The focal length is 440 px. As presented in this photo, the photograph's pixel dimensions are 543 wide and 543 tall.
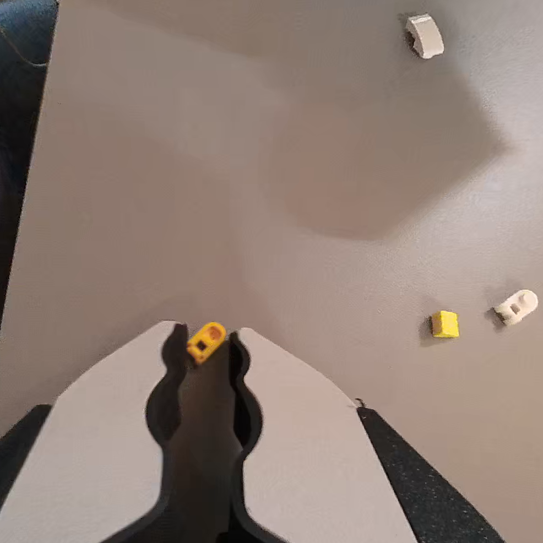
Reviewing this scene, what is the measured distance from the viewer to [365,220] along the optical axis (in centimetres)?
17.1

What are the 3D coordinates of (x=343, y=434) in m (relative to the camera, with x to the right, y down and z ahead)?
(0.014, 0.033, 0.085)

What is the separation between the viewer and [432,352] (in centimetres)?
15.7

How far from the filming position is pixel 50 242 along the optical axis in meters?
0.146

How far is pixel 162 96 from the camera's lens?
0.174 metres

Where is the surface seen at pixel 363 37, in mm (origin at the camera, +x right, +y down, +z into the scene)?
(31, -83, 198)

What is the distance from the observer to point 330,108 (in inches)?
7.28

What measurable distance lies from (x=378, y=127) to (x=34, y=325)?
141 millimetres

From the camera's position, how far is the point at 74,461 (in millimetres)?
70

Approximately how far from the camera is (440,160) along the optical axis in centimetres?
18.5

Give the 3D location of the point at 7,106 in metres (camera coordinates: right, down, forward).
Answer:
(-0.159, -0.094, 0.269)

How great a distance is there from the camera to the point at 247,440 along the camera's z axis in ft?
0.310

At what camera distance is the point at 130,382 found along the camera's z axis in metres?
0.093
